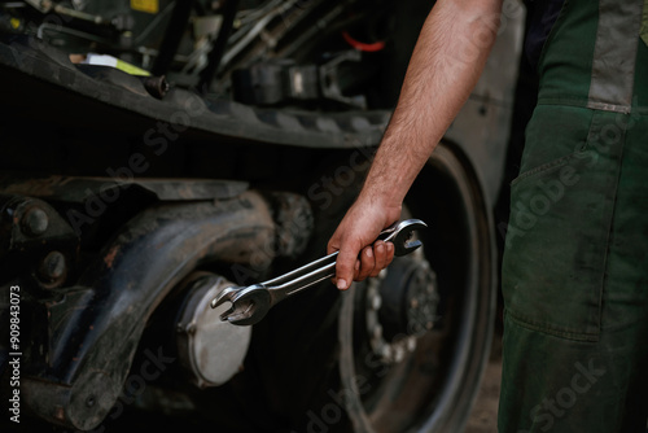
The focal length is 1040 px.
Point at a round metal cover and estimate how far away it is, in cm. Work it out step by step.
Position in the image: (210, 336)
Edge pixels: (202, 278), (217, 385)
Span in the image = sqrt((217 - 202)**2 + (385 - 278)**2) = 108 px
Actual span ~ 15.5 cm
Distance from the camera = focal length * actual span / span in the image = 1040 * 15.5 / 108 = 149.3 cm
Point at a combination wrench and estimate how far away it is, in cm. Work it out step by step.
Position in the image: (302, 279)
Edge pixels: (222, 315), (424, 224)
Span in the image = sqrt((424 - 222)**2 + (315 - 224)**2) = 222 px
Actual span ~ 25.8 cm
Distance from the camera = focal length * actual span / span in the image = 1040 * 25.8 / 222 = 120.9 cm
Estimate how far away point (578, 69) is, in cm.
117.4
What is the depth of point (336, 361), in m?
1.650
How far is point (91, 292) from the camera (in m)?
1.336
